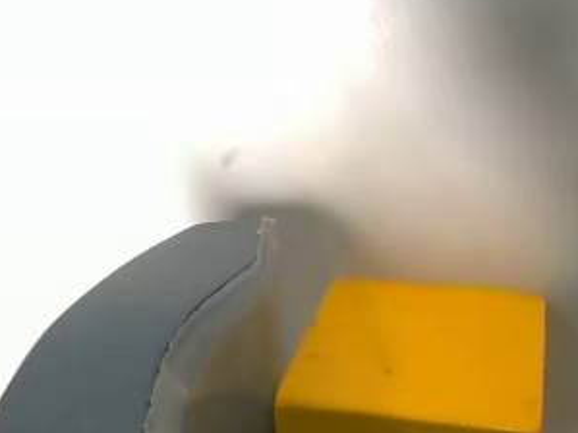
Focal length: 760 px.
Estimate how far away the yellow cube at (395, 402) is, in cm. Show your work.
Physical size ~ 4.0 cm
Edge pixels: (277, 401), (544, 404)
Size in pixels = sqrt((544 - 277)**2 + (404 - 401)**2) = 267 px
Distance = focal length * physical size / size in pixels = 760 * 4.0 / 267 = 11.4 cm
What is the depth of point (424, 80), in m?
0.126
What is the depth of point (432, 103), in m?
0.127
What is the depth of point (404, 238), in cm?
14.2
